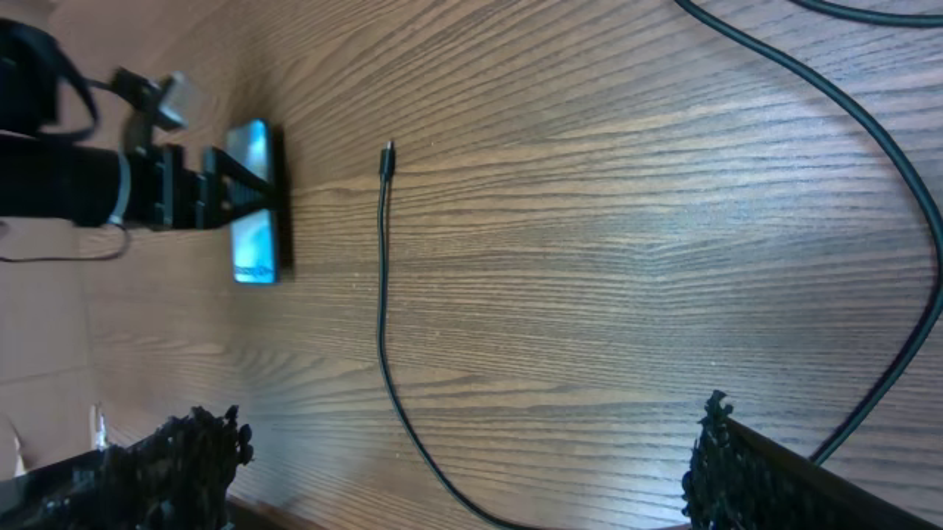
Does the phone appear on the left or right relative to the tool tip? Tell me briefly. Left, judging by the image.
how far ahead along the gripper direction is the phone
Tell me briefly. 38.7 centimetres from the fingertips.
